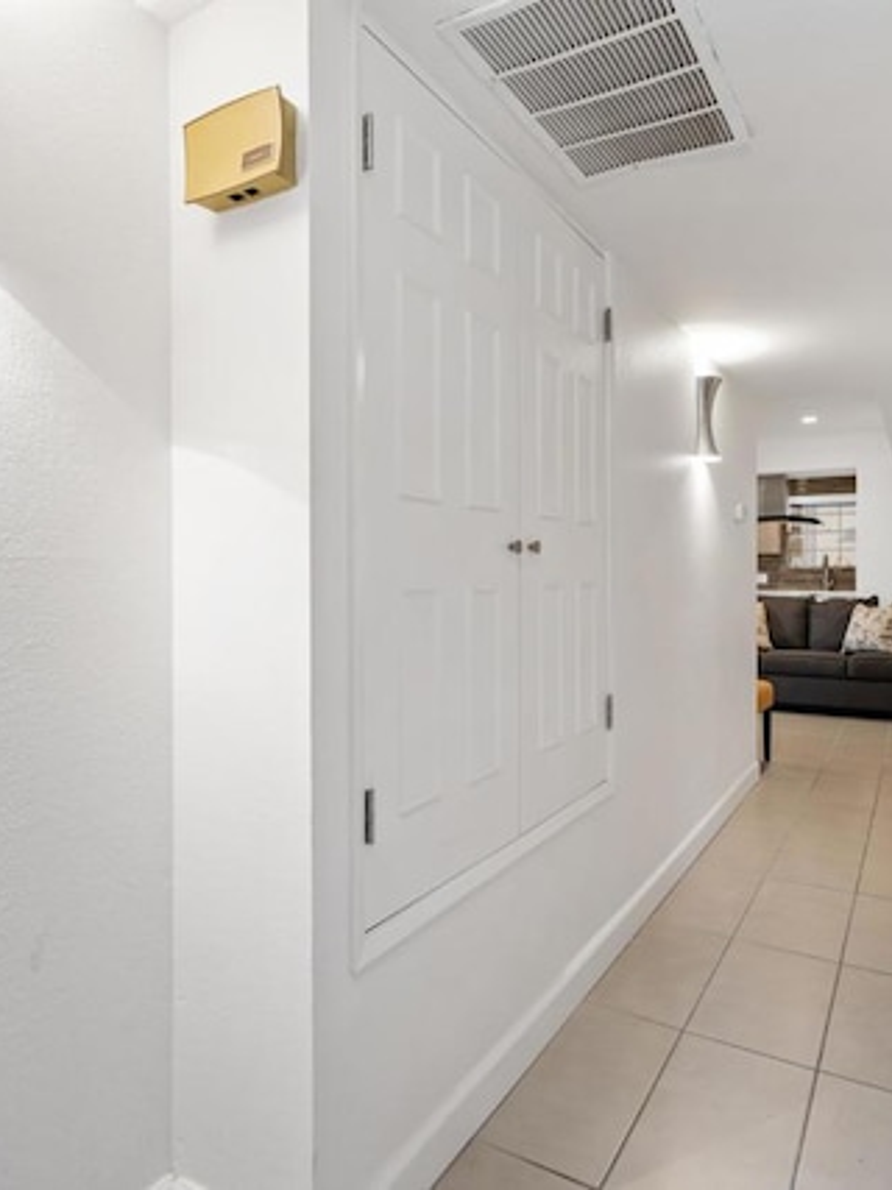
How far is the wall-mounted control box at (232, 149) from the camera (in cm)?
128.3
